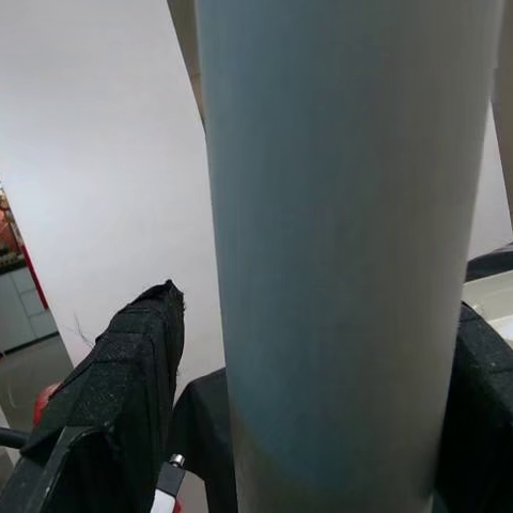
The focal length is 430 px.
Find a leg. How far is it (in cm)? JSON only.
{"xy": [342, 268], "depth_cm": 5.4}
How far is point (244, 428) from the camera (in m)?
0.075
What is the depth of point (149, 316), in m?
0.082
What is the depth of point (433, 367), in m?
0.061
